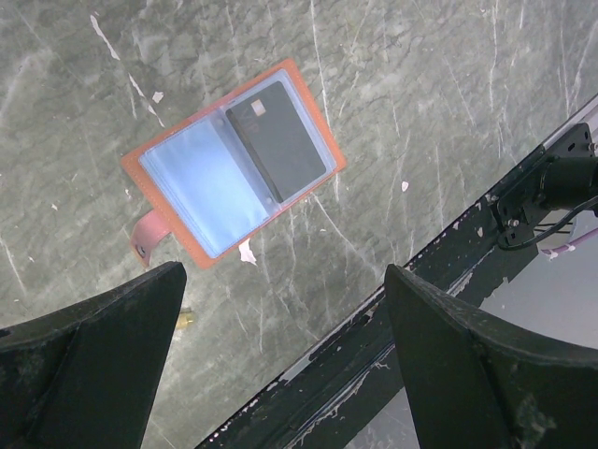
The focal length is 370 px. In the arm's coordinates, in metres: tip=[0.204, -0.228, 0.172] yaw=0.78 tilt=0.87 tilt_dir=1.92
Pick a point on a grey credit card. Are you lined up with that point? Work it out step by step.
Grey credit card: pixel (266, 122)
Spot straight below the gripper: (214, 232)
Gap right in the picture: about 0.043 m
Gap up in the picture: about 0.087 m
Picture right, in the arm's axes = (cos(yaw), sin(yaw)) = (cos(0.78), sin(0.78)) = (0.711, 0.703)
Picture up, in the arm's axes = (-sin(yaw), cos(yaw)) = (-0.703, 0.711)
Move = gap right * picture right + gap up * picture up = 0.043 * (0.711, 0.703) + 0.087 * (-0.703, 0.711) = (-0.031, 0.092) m
New position = tip + move = (0.204, -0.228) + (-0.031, 0.092) = (0.173, -0.136) m
Distance to move = sqrt((-0.031)^2 + 0.092^2) = 0.097 m
Lined up (within 0.02 m)? 0.097 >= 0.02, so no
